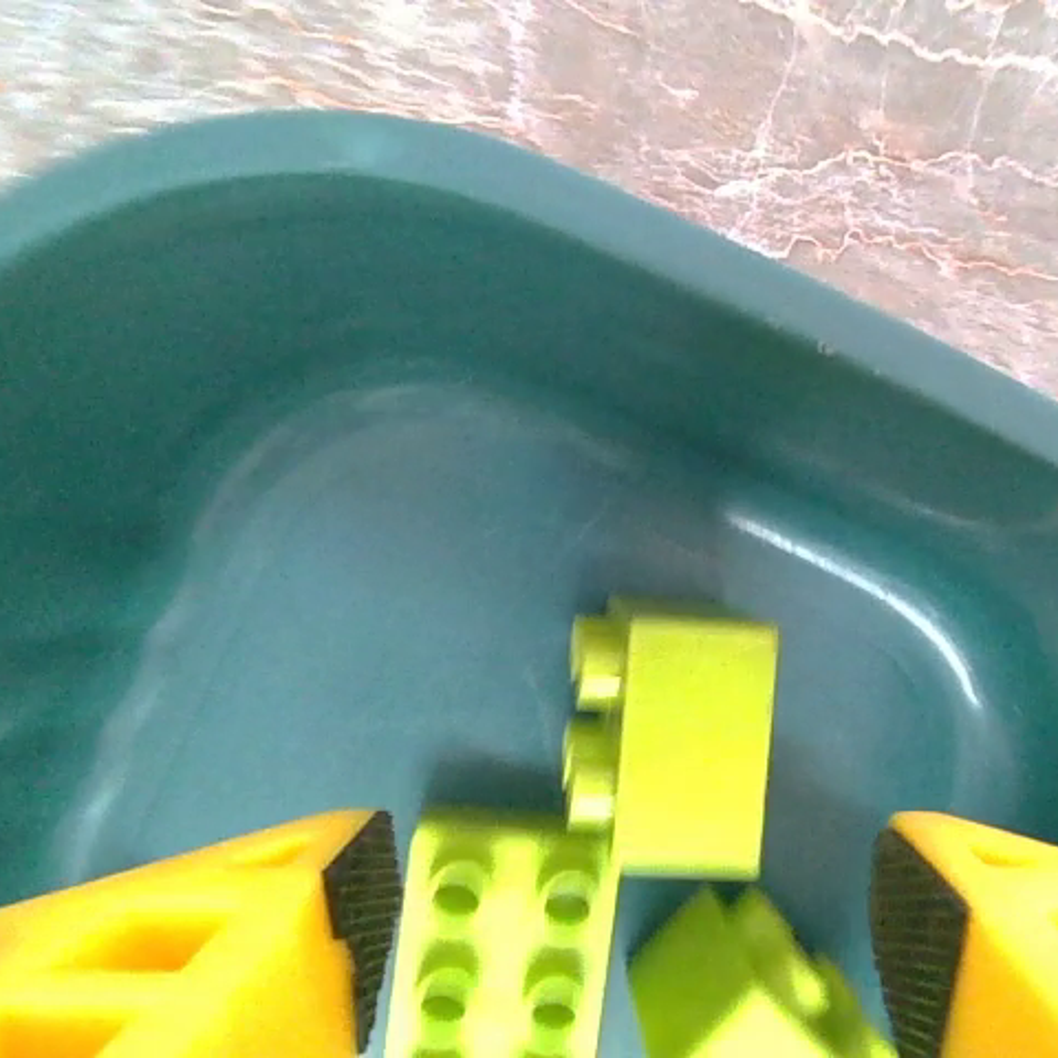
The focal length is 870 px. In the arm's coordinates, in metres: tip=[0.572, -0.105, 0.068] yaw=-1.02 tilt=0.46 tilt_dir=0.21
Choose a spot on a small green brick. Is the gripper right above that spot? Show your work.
Small green brick: at (512, 893)
Spot straight below the gripper: (615, 808)
Error right in the image ≈ -0.013 m
Error up in the image ≈ -0.019 m
Image right, in the arm's axes = (cos(yaw), sin(yaw)) = (cos(-1.02), sin(-1.02)) = (0.523, -0.852)
Image up, in the arm's axes = (-sin(yaw), cos(yaw)) = (0.852, 0.523)
Move = error right × image right + error up × image up = -0.013 × (0.523, -0.852) + (-0.019) × (0.852, 0.523) = (-0.023, 0.001) m
Target = tip + move = (0.572, -0.105) + (-0.023, 0.001) = (0.549, -0.104) m
Length of the move = √((-0.023)² + 0.001²) = 0.023 m
Lined up (within 0.02 m)? 0.023 ≥ 0.02, so no
